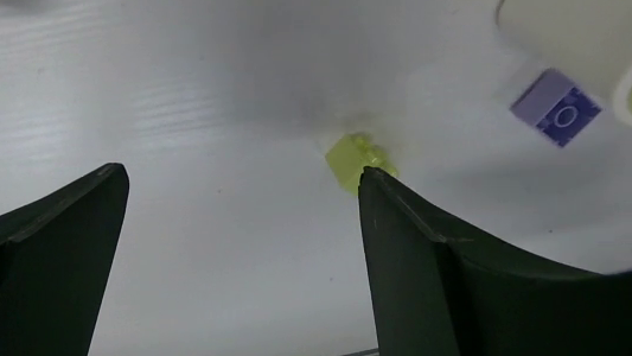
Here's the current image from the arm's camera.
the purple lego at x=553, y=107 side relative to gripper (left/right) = right
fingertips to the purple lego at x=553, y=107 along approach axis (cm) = 9.1
